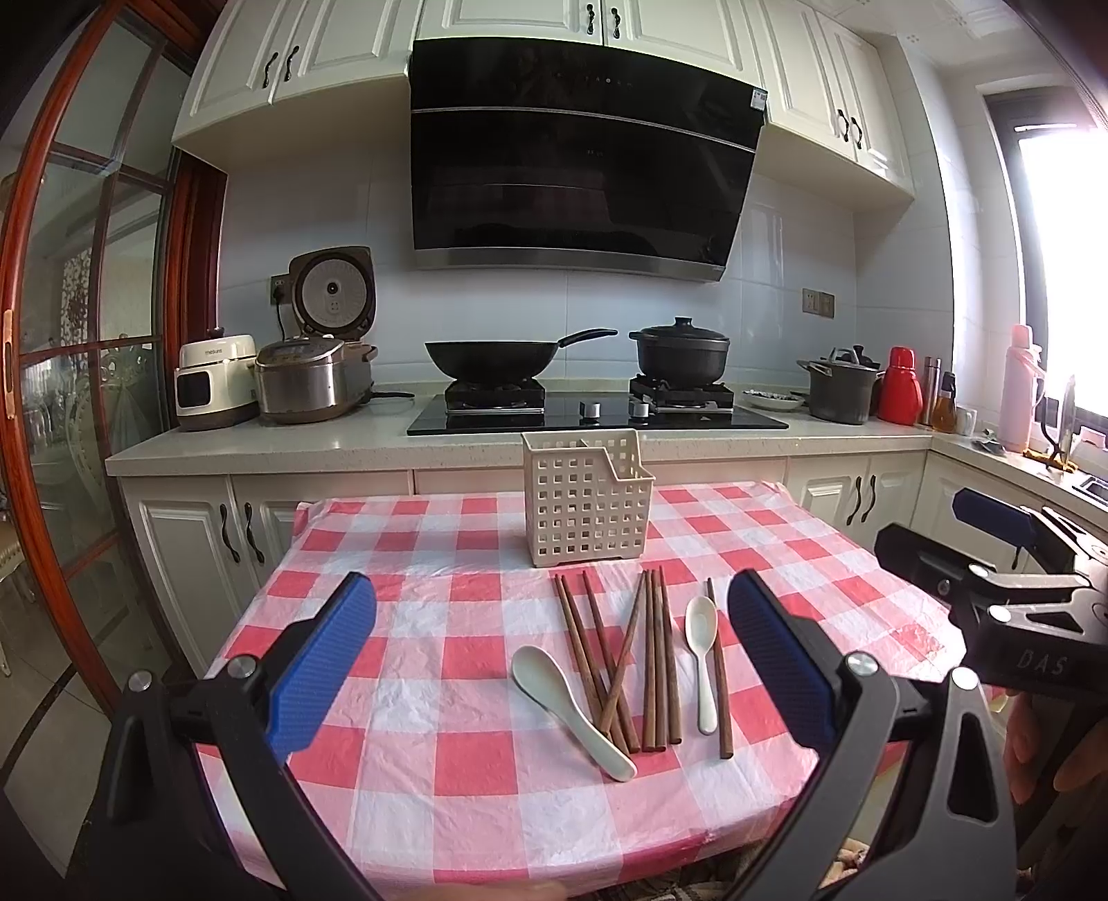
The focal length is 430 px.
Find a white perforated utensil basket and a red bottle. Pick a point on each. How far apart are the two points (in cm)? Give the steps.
White perforated utensil basket: at (586, 483), depth ≈ 48.1 cm
Red bottle: at (901, 398), depth ≈ 97.9 cm
Difference in the image plane ≈ 105.3 cm
Depth difference = 97.9 − 48.1 = 49.8 cm
Total distance = √(difference in the image plane² + depth difference²) = √(105.3² + 49.8²) = 116.5 cm
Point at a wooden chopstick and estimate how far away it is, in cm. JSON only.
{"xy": [597, 621], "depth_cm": 39.9}
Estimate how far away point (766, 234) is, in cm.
124.4
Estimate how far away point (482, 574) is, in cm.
48.9
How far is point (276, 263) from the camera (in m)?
1.047
